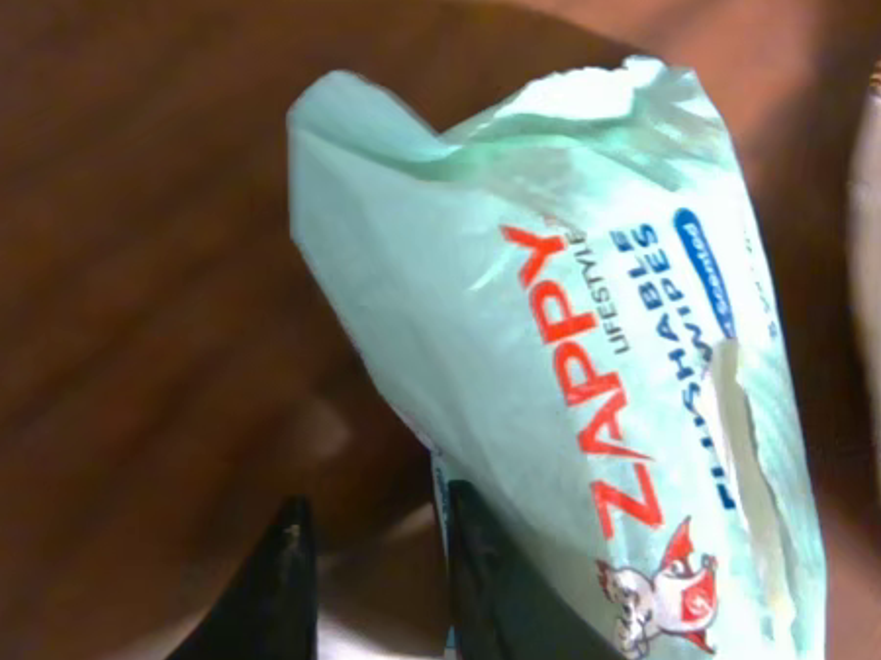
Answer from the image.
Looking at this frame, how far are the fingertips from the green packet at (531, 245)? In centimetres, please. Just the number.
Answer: 5.1
